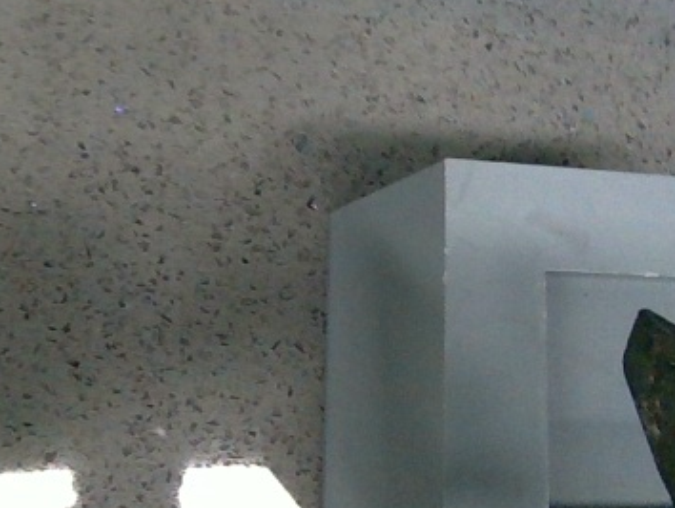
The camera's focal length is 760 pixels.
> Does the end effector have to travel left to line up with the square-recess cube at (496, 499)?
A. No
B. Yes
A.
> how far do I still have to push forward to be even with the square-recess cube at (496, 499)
0.4 in
